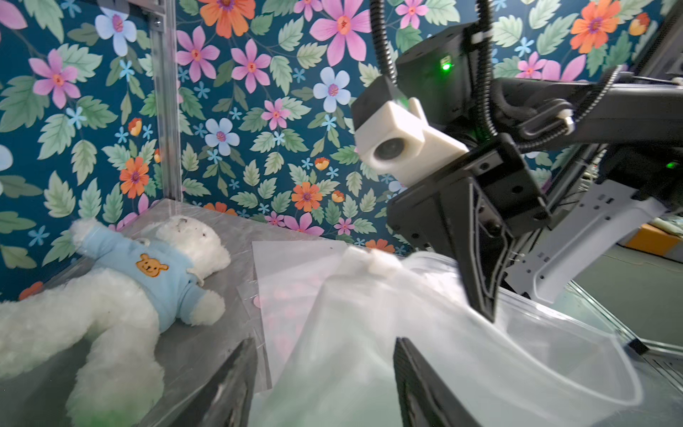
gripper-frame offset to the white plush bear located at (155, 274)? Move the gripper 9.5 inches left, 5.1 inches down and 7.8 inches forward.
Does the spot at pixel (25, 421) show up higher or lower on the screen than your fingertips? In the frame, the spot at pixel (25, 421) appears lower than the fingertips.
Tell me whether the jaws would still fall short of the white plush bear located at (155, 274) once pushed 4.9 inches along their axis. Yes
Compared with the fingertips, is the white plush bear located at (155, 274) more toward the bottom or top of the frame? The white plush bear located at (155, 274) is closer to the top edge than the fingertips.
